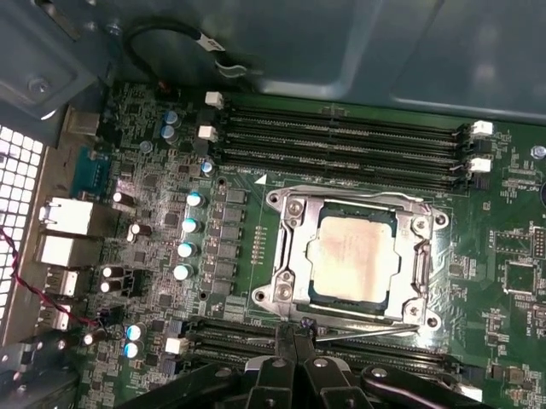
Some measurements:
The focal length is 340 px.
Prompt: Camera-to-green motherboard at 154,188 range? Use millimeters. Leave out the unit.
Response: 203

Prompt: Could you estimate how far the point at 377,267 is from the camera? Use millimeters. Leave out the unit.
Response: 181

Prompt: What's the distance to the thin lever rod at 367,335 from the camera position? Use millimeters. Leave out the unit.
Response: 182

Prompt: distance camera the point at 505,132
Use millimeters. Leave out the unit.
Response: 196

